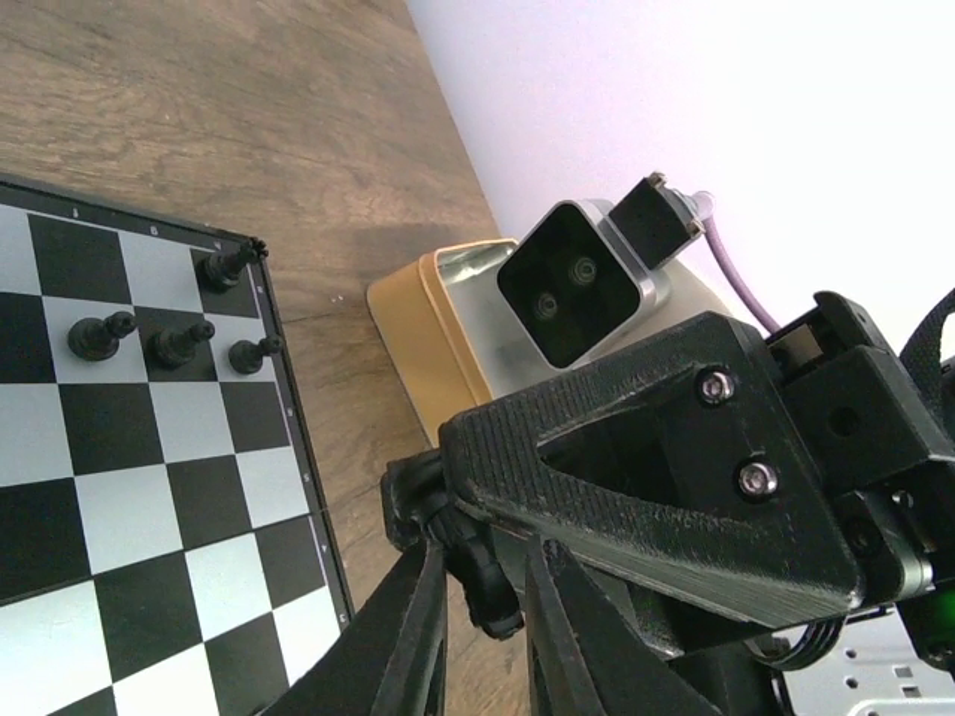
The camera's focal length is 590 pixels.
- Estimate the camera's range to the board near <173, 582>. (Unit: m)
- 0.202 metres.
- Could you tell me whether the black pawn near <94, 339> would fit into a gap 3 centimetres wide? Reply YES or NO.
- YES.
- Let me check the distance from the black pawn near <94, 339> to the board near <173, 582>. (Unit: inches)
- 3.5 inches.
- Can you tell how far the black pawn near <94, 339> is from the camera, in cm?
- 19.9 centimetres.
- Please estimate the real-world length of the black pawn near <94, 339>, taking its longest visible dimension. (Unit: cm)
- 2.3 centimetres.
